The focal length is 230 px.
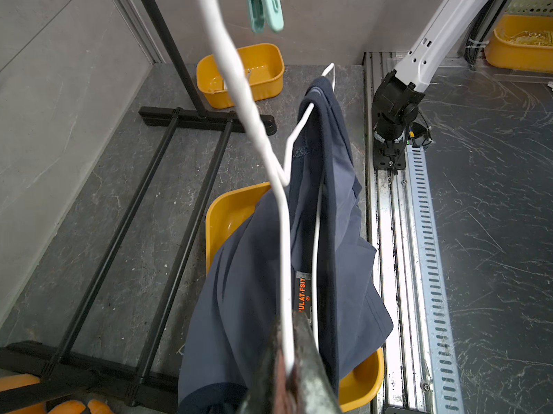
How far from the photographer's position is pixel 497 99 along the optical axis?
57.1 centimetres

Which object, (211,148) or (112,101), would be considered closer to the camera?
(211,148)

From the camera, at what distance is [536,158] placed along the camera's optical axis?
0.491m

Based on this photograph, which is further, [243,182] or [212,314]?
[243,182]

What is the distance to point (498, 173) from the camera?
488 millimetres

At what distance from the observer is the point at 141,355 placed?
43.3 centimetres

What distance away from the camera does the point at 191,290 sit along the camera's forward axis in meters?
0.472

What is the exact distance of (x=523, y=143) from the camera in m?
0.510

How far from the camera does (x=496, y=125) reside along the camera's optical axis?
0.539 metres

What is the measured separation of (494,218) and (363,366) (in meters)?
0.387

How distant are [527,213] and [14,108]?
1.062 m

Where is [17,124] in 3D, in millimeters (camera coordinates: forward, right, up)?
(504, -530, 160)

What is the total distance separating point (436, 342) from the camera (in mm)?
382

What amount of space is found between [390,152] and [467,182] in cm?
17.4

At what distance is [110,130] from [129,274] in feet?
1.403

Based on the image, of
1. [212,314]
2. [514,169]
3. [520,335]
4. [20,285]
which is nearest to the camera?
[212,314]

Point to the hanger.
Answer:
(249, 104)

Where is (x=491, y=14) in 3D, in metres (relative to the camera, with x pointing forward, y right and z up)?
(0.544, 0.552, 0.463)
